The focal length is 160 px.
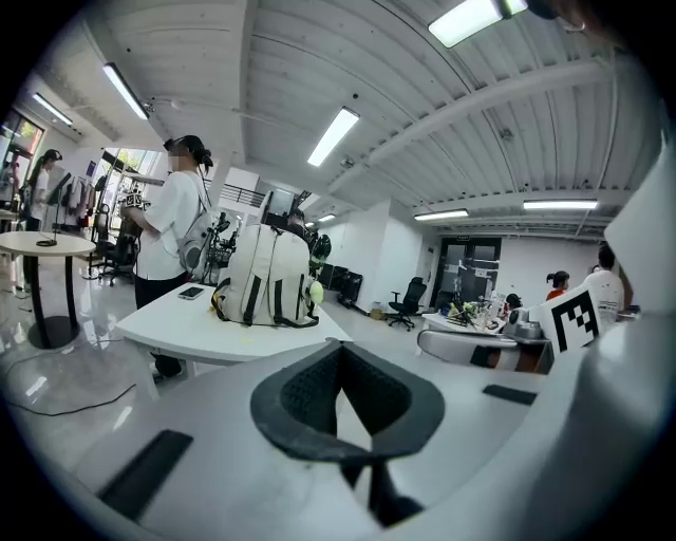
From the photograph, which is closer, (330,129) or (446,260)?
(330,129)

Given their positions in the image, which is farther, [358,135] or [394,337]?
[394,337]

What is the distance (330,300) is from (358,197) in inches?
112.30

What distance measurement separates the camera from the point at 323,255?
6.113 feet

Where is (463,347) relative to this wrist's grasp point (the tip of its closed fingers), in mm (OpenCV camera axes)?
(110, 24, 12)

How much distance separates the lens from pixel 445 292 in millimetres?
1497

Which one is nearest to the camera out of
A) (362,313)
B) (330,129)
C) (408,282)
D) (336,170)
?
(330,129)

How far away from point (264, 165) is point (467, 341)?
4.005m

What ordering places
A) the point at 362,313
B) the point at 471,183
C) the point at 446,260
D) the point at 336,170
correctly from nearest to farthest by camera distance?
the point at 471,183 → the point at 336,170 → the point at 362,313 → the point at 446,260

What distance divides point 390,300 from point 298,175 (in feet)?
12.312

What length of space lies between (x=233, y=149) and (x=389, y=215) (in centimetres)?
365.9

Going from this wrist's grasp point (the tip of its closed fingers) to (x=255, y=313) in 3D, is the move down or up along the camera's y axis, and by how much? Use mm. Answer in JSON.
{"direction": "down", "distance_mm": 110}

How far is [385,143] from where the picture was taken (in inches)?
74.05

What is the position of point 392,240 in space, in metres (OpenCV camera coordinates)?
(1.274, -0.651, 3.761)

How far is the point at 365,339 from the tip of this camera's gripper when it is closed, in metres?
2.615

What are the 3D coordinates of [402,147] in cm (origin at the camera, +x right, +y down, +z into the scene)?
(82.5, -157.4, 173.5)

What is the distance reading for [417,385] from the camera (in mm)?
55

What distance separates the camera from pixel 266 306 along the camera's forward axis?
0.545 metres

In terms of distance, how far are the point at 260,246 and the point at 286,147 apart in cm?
281.0

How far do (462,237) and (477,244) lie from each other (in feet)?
1.891

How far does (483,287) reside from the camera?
12.123 feet

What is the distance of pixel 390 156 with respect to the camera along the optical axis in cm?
219.7

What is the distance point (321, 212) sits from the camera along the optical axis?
5.392 meters

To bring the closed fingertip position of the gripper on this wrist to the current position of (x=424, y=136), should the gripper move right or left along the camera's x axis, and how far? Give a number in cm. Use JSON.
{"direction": "right", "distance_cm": 98.3}

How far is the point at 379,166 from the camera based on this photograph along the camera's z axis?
2.525m

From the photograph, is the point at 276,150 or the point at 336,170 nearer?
the point at 276,150

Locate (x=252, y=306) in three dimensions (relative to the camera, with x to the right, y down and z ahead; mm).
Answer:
(-304, 140, 509)
